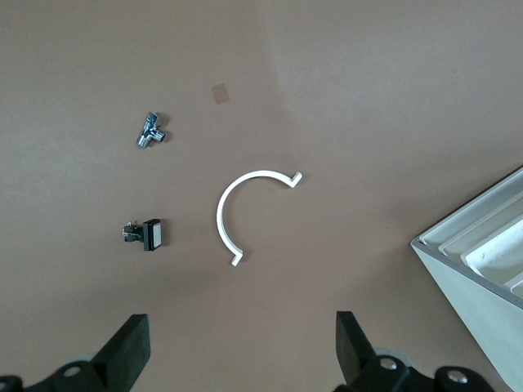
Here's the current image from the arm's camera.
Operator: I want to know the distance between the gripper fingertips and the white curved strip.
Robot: 0.394 m
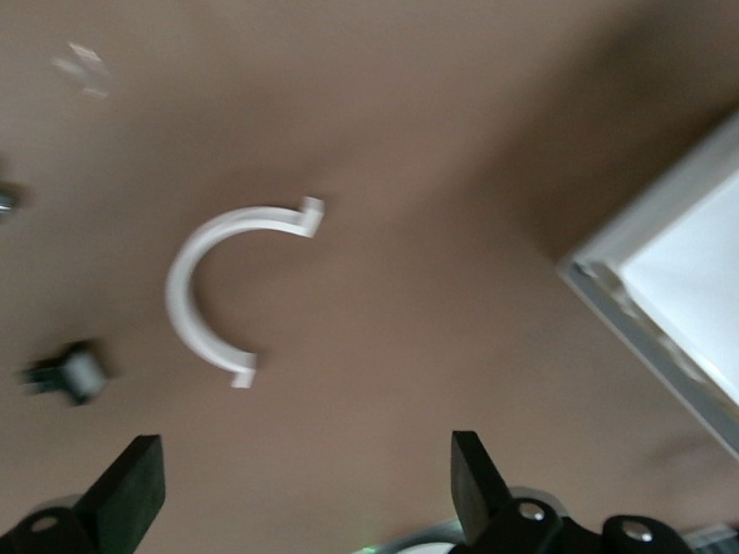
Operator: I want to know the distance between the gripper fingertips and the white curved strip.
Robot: 0.251 m
